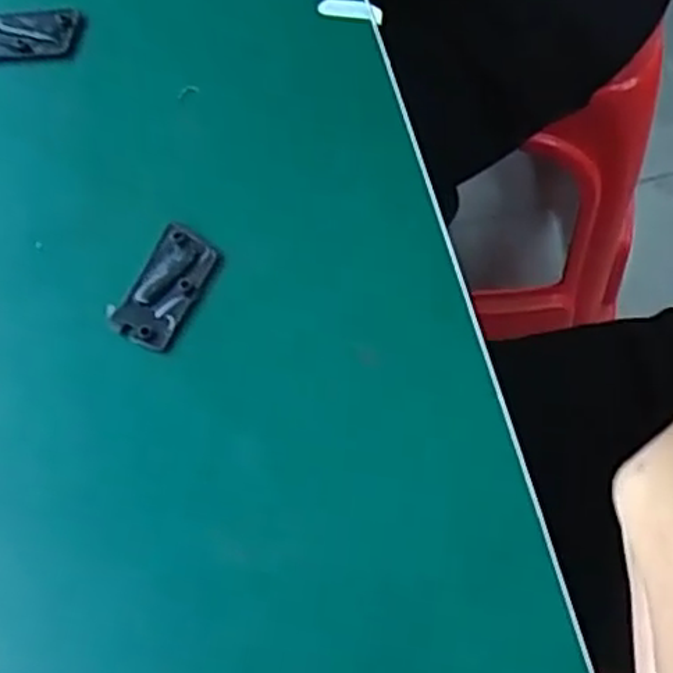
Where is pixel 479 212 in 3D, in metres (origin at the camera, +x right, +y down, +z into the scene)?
(0.176, -0.152, 1.091)

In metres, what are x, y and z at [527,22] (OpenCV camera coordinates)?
(0.113, -0.184, 0.527)

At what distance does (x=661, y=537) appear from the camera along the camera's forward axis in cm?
14.7

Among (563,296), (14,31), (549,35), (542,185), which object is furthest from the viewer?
(542,185)

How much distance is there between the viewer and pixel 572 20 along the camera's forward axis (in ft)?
1.736

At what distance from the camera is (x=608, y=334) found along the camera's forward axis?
482 millimetres

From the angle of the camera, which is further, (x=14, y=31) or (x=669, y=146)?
(x=669, y=146)

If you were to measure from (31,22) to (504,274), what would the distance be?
0.955 meters

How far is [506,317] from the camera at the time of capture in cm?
90.6

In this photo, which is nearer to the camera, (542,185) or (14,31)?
(14,31)

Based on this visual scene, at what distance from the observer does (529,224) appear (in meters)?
1.106

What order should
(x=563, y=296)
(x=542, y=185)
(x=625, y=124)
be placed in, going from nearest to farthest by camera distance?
(x=625, y=124) < (x=563, y=296) < (x=542, y=185)

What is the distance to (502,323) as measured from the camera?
908 millimetres

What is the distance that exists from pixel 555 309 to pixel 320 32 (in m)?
0.676

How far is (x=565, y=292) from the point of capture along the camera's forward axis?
894mm

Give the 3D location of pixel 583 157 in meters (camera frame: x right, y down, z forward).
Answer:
(0.204, -0.147, 0.731)

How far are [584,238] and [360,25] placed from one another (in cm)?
61.1

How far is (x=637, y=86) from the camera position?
686mm

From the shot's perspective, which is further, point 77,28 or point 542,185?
point 542,185

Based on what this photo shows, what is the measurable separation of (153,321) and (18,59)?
3.87 inches

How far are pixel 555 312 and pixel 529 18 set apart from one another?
428 millimetres

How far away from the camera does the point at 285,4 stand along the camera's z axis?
276 mm

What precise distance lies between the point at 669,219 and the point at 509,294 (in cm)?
31.0
